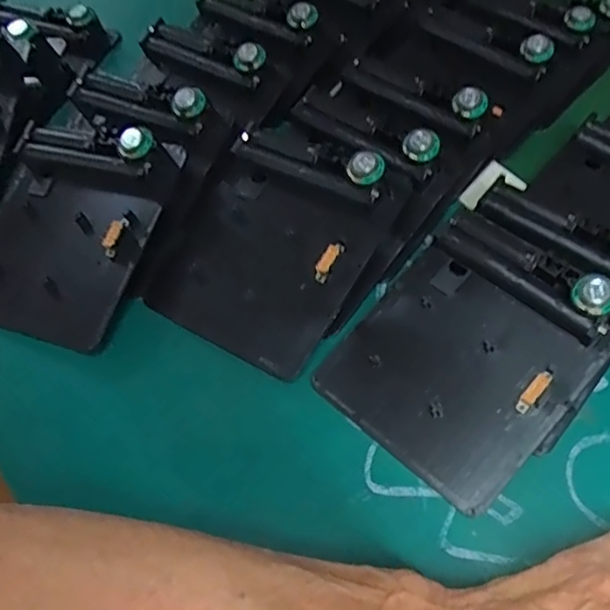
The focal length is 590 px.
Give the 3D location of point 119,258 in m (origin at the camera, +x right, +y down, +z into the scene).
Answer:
(-0.103, -0.025, 0.345)

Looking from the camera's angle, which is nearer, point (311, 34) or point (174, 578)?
point (174, 578)

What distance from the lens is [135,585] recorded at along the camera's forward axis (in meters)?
0.219

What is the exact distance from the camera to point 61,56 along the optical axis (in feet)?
1.512

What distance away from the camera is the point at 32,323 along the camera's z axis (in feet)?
1.143

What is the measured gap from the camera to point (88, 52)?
1.568 feet

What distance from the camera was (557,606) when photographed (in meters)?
0.196

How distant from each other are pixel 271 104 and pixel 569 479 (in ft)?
0.939

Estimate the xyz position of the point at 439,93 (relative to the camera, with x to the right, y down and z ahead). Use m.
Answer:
(0.085, -0.130, 0.377)

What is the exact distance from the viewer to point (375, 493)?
27.3cm

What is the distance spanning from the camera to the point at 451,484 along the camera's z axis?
27.0cm

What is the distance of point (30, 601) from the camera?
217mm

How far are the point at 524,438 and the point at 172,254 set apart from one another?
0.217 m

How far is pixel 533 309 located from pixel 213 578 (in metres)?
0.195

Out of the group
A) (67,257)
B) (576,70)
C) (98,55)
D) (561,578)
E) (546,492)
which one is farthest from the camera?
(98,55)

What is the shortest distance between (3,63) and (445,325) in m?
0.340

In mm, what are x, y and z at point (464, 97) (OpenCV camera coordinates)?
(94, -120, 355)

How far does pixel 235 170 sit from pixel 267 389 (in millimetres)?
140

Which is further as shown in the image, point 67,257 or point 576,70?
point 576,70

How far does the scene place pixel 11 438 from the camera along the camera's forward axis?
319mm

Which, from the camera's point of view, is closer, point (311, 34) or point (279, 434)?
point (279, 434)

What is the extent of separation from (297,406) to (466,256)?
119mm

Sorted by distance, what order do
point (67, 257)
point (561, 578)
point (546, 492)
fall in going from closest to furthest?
point (561, 578), point (546, 492), point (67, 257)
